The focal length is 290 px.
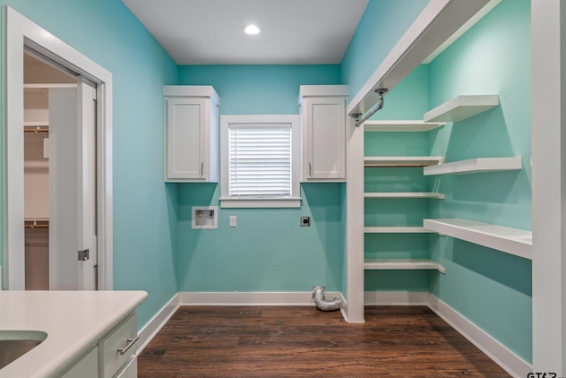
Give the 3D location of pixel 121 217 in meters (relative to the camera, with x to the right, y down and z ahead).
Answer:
(-1.23, 0.21, 2.24)

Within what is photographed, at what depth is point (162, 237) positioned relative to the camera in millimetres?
2988

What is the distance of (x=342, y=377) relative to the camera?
2.09 metres

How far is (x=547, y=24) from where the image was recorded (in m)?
0.73

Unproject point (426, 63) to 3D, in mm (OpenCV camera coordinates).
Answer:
(1628, -1426, 3332)

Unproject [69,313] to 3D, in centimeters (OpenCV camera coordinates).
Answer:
(-75, 43, 103)

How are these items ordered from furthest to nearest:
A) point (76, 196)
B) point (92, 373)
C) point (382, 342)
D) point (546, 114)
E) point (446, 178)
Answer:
1. point (446, 178)
2. point (382, 342)
3. point (76, 196)
4. point (92, 373)
5. point (546, 114)

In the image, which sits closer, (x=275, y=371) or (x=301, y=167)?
(x=275, y=371)

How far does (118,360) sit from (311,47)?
2969 millimetres

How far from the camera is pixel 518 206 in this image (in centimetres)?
210

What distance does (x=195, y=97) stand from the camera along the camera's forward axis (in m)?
3.10

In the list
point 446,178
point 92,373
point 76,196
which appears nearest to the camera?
point 92,373

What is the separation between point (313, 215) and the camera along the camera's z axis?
3.47 metres

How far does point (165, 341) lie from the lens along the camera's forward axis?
261 cm

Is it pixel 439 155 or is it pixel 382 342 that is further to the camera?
pixel 439 155

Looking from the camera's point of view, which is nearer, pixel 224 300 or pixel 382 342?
pixel 382 342

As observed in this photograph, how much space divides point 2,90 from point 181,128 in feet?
6.05

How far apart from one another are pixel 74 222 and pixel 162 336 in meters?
1.38

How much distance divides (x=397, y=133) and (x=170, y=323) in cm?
319

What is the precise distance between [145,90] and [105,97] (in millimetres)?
648

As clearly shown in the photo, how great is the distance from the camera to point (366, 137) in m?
3.43

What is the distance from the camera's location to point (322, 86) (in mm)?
3058

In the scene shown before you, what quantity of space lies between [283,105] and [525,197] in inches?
95.7
